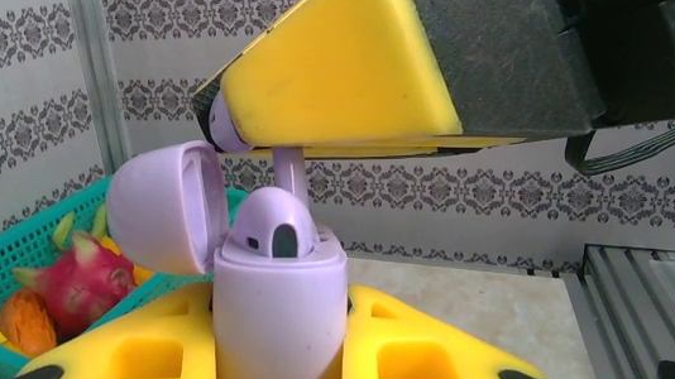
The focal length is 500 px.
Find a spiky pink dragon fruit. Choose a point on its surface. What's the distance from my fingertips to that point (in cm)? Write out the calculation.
Where the fingertips would meet: at (280, 315), depth ≈ 9.4 cm
Spiky pink dragon fruit: at (82, 276), depth ≈ 54.6 cm
Forward = object depth - fingertip depth = 54.6 - 9.4 = 45.2 cm
Right of the fingertips ≈ -21.4 cm
Down from the fingertips ≈ 12.2 cm
Distance = √(forward² + right² + down²) = √(45.2² + (-21.4)² + 12.2²) = 51.5 cm
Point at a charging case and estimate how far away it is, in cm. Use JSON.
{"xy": [274, 345], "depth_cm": 6.7}
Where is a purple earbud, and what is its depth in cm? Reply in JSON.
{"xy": [287, 168], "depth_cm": 9.4}
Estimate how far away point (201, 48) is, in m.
0.76
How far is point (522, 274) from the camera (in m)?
0.62
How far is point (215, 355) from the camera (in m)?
0.07
